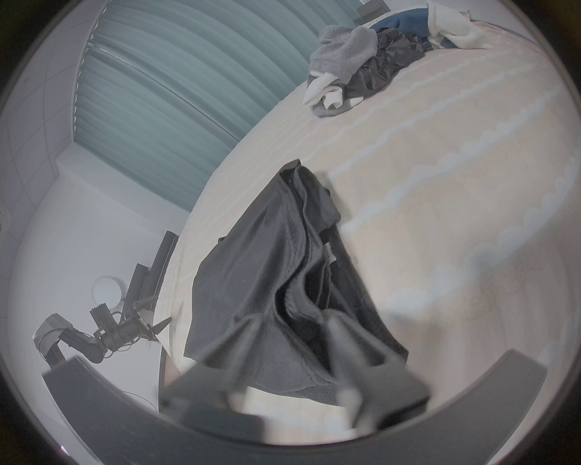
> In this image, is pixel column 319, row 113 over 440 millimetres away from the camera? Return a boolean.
False
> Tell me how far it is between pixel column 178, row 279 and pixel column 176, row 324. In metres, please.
~0.217 metres.
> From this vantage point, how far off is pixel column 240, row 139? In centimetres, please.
~145.5 centimetres.
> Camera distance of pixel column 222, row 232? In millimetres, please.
~360 millimetres.
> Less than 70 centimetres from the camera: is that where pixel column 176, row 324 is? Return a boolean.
True
